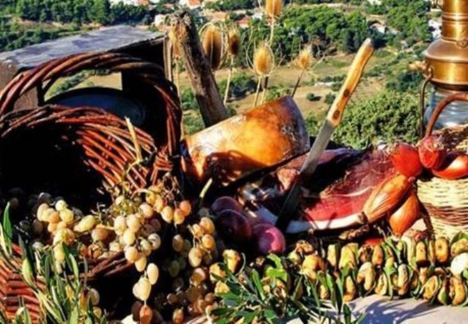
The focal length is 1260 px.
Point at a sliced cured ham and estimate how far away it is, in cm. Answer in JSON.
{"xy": [324, 189], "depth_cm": 169.4}
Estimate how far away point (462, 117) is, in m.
2.008
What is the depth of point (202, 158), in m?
1.715
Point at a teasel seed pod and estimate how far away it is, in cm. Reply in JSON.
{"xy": [213, 45], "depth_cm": 197.5}
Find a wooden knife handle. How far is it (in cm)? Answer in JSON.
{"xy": [350, 82], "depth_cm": 165.5}
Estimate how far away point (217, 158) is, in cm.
171.1
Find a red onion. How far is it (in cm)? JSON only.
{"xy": [405, 215], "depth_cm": 163.7}
